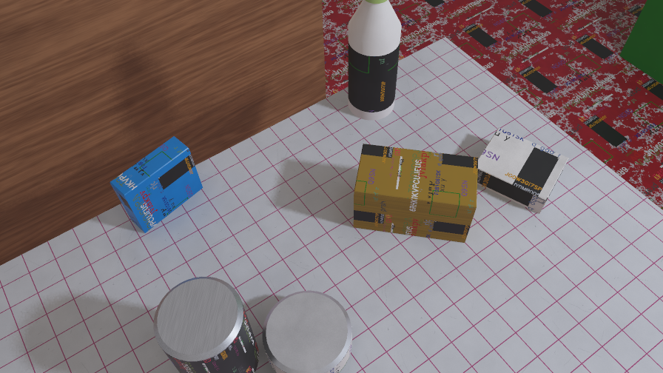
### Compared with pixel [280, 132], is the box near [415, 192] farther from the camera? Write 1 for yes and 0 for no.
0

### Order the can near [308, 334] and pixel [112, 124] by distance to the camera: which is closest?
The can near [308, 334] and pixel [112, 124] differ in depth, and the closer of them is the can near [308, 334].

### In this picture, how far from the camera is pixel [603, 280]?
The depth of pixel [603, 280] is 0.598 meters.

